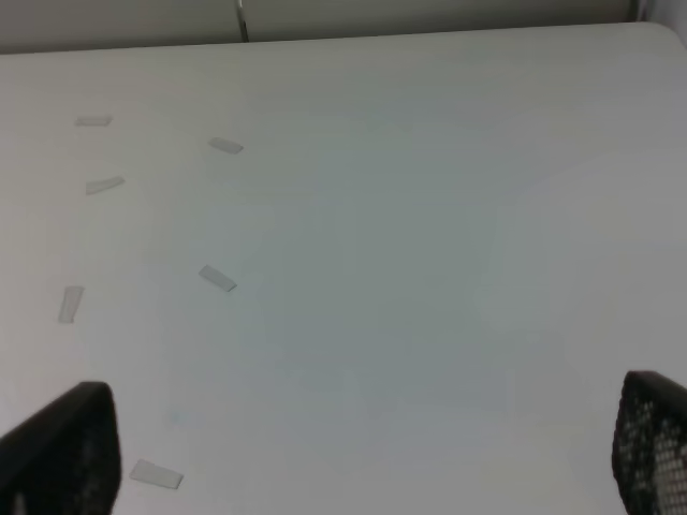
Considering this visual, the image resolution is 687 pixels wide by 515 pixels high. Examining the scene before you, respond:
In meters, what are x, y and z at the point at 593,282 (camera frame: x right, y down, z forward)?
(0.174, 0.017, 0.462)

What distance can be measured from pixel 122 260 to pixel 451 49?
388 millimetres

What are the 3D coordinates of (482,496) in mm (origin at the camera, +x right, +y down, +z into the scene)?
(75, 131, 364)

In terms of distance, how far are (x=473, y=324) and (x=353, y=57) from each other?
33.9 centimetres

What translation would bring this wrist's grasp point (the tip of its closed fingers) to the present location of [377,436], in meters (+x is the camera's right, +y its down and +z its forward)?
(0.016, 0.076, 0.269)

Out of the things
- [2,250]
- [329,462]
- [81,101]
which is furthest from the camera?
[81,101]

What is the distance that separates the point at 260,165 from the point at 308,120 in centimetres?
7.2

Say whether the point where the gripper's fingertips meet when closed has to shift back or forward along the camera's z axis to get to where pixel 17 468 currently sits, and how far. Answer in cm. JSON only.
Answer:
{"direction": "back", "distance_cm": 2.8}

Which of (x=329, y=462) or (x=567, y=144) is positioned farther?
(x=567, y=144)

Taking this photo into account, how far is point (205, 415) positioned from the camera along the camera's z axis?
400mm

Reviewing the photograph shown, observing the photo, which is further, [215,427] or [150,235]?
[150,235]

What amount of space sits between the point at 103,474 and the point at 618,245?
1.452 feet

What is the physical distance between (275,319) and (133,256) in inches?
4.84

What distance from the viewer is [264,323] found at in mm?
444

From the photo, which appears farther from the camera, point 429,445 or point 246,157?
point 246,157

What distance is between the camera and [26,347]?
1.425 feet

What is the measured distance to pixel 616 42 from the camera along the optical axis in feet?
2.192

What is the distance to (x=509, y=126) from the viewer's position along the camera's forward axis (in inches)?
22.90

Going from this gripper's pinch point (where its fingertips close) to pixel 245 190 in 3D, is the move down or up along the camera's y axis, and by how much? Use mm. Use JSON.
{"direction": "up", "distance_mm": 85}

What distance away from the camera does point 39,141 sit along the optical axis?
0.579m

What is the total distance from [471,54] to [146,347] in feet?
1.414

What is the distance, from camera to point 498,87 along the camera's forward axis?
0.620m

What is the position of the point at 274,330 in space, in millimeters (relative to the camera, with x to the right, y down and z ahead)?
(-48, 49, 440)

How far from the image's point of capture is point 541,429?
15.31 inches

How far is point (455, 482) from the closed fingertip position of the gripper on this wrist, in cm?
27.3

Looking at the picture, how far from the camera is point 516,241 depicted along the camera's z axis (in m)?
0.489

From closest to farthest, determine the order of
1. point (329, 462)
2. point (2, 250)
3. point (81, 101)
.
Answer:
1. point (329, 462)
2. point (2, 250)
3. point (81, 101)
